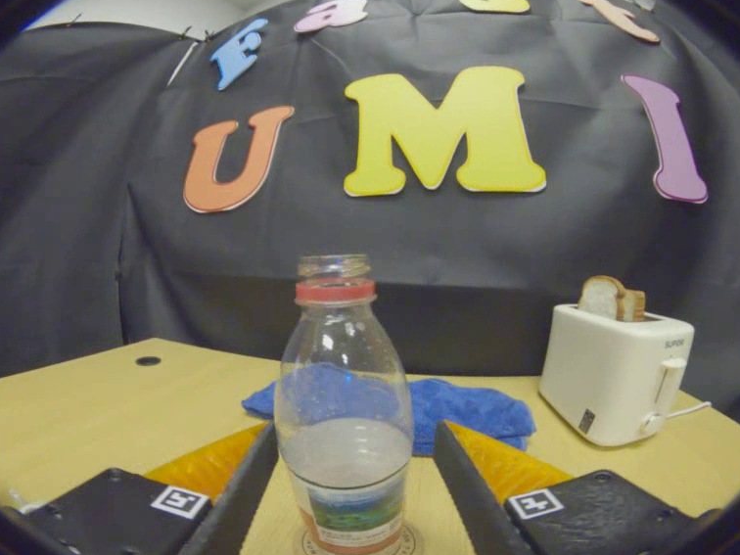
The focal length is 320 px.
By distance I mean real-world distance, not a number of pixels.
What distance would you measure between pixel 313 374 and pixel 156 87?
1.57 metres

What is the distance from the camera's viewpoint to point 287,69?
0.69 meters

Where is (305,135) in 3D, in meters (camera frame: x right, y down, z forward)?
(-0.142, -0.365, 0.632)

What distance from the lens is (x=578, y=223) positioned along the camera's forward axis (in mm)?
428

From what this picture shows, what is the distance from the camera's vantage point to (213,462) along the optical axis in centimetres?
9.0

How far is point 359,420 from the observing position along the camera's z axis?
4.23 inches

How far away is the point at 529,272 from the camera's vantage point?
46.6cm

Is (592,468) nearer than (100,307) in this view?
Yes

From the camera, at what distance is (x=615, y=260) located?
0.41m

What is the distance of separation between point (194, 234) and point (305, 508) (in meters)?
0.80

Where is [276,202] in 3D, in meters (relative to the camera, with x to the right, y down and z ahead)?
(-0.200, -0.186, 0.638)

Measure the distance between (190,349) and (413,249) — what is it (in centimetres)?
55.3

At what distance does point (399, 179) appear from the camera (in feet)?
1.76

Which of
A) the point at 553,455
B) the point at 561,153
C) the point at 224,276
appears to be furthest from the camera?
the point at 224,276

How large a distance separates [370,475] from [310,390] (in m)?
0.05

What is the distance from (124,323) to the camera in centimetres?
84.7

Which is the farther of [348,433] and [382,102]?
[382,102]

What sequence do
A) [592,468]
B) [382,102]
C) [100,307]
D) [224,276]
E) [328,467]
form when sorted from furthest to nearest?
[100,307]
[224,276]
[382,102]
[592,468]
[328,467]

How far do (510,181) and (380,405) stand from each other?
0.49 meters

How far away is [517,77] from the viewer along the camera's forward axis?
0.45 meters

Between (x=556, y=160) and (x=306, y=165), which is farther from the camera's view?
(x=306, y=165)

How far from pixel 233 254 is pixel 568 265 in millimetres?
679

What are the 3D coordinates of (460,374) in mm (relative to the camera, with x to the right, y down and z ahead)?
(170, 203, 541)
